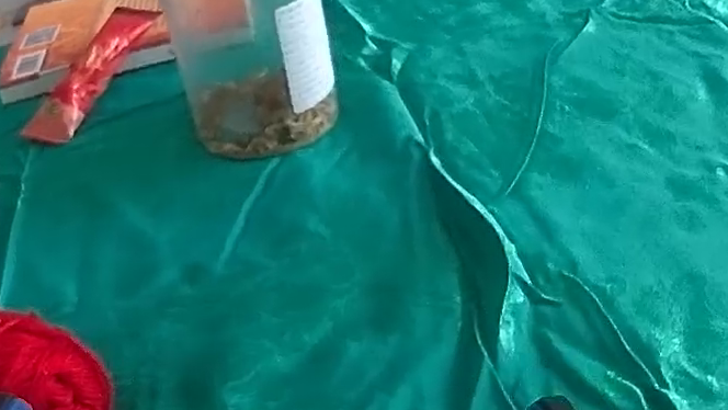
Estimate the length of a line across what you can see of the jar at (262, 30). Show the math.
Actual span: about 7.9 cm
Endpoints: (174, 52), (324, 16)
Apparent span = sqrt((324 - 174)^2 + (52 - 16)^2) = 154 px
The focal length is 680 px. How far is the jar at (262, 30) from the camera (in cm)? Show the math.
Distance from the camera = focal length * actual span / apparent span = 680 * 7.9 / 154 = 34.9 cm
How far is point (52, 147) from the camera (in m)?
0.424
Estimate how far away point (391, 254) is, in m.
0.277
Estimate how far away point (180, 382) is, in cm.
24.6
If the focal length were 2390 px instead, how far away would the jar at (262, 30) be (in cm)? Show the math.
Distance from the camera = focal length * actual span / apparent span = 2390 * 7.9 / 154 = 122.6 cm
